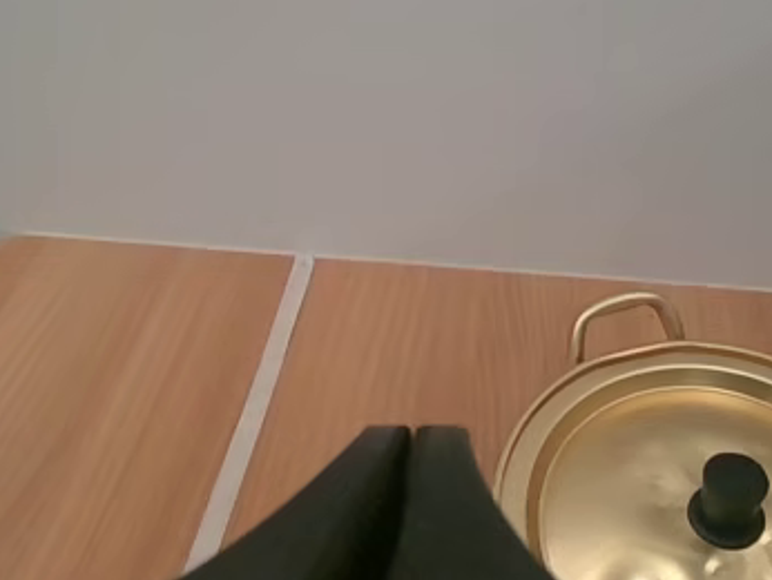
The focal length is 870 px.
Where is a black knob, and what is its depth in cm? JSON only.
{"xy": [732, 496], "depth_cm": 29.7}
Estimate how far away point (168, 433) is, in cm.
42.8
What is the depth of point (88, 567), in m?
0.375
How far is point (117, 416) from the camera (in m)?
0.435
